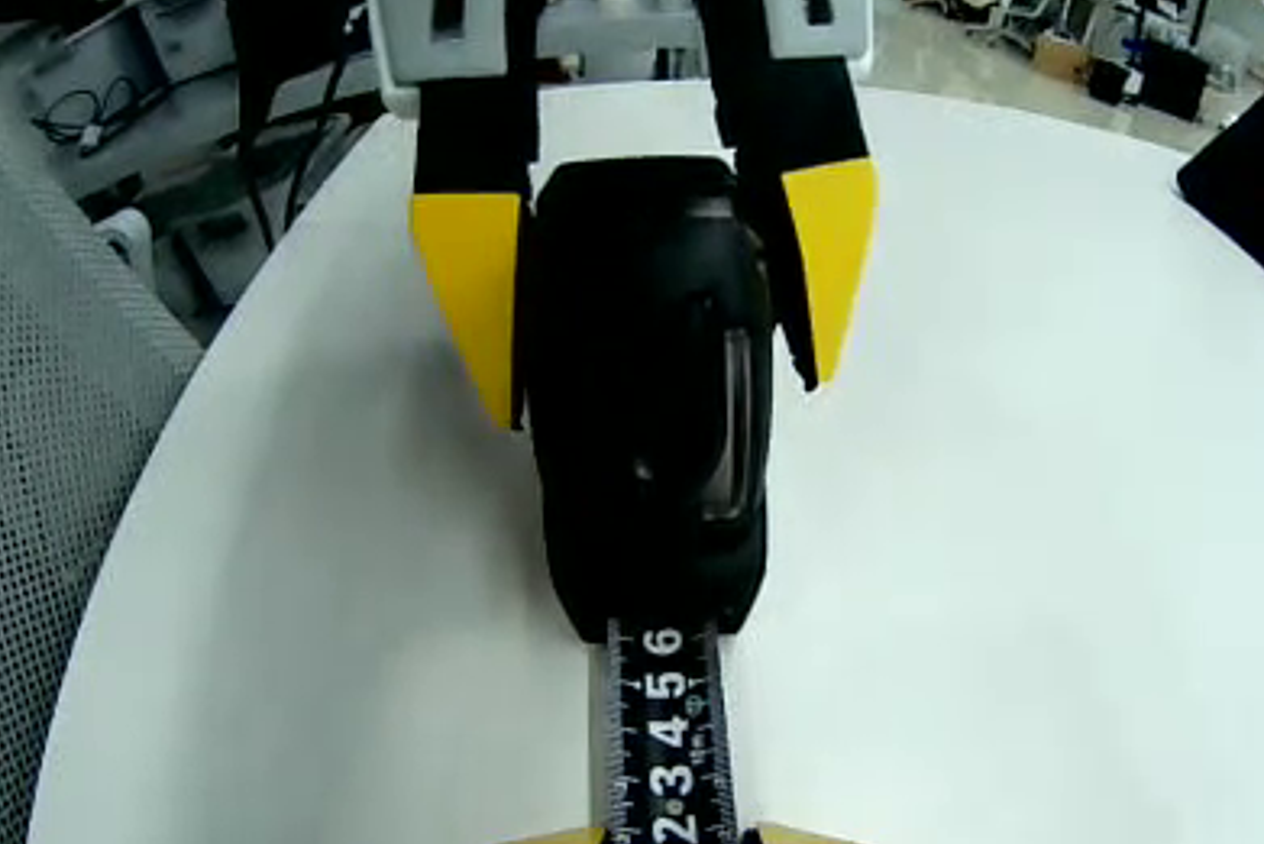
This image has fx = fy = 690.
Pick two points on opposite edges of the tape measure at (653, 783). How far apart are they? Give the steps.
True size ≈ 2.3 cm
Edge pixels: (605, 787), (728, 779)
Size in pixels = √((728 - 605)² + (787 - 779)²) = 123 px
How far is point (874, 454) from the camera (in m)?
0.186
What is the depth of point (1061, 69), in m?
3.102
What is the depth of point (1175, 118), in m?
2.978
